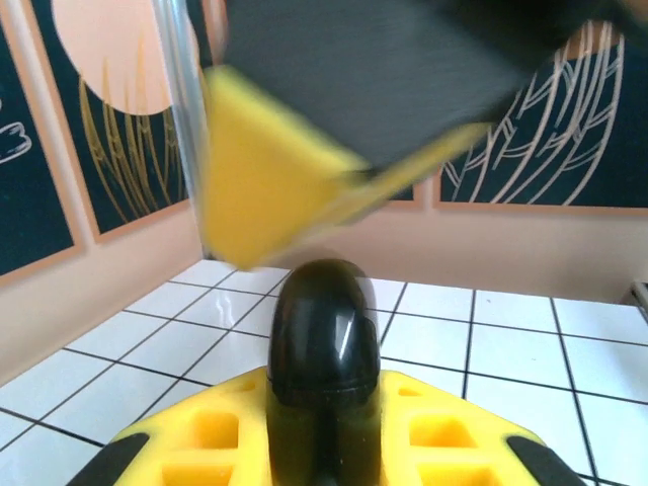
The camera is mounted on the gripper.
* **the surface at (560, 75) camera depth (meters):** 0.52
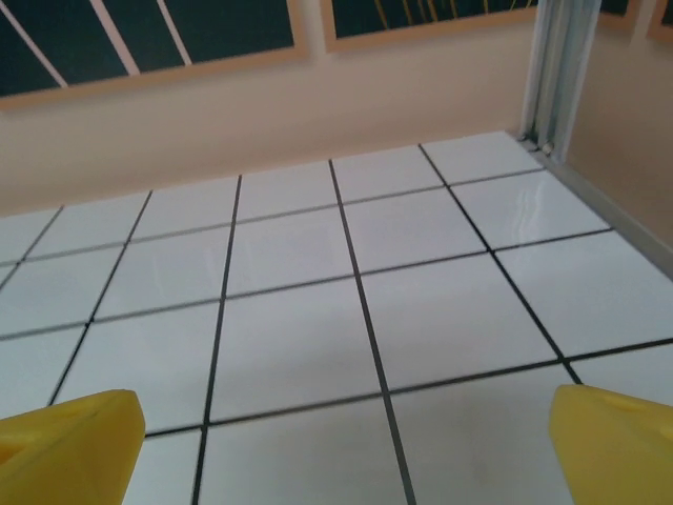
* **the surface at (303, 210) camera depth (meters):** 0.38
